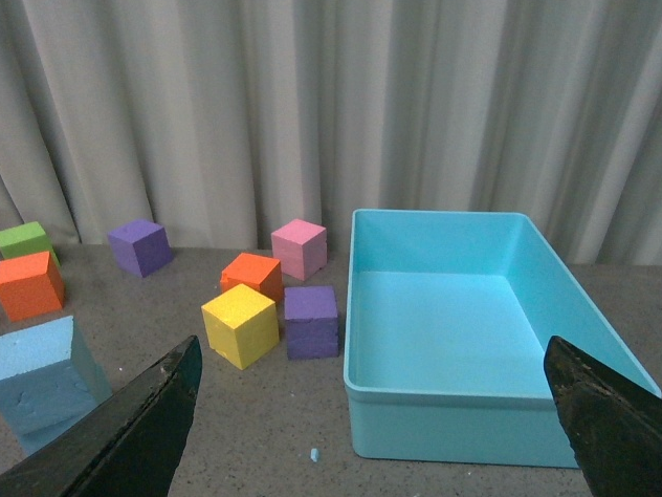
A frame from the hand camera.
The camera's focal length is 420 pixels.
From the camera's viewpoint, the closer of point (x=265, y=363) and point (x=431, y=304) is point (x=265, y=363).
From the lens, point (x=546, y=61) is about 58.6 centimetres away.
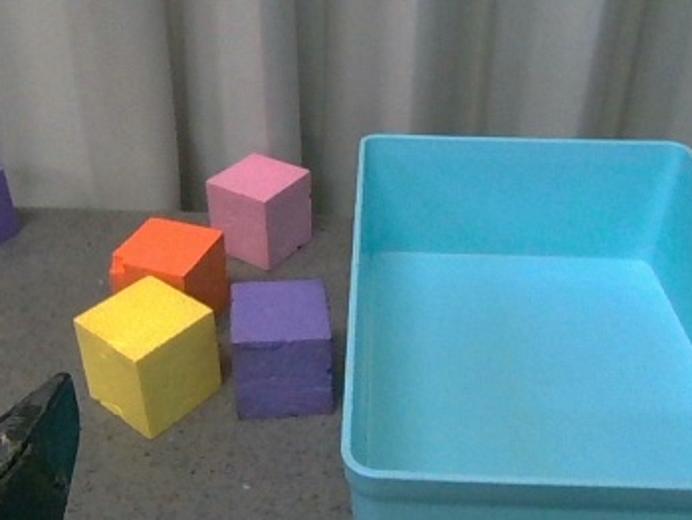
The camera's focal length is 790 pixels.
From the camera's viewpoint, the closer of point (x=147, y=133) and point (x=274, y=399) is point (x=274, y=399).
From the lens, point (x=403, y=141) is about 59.6 centimetres away.
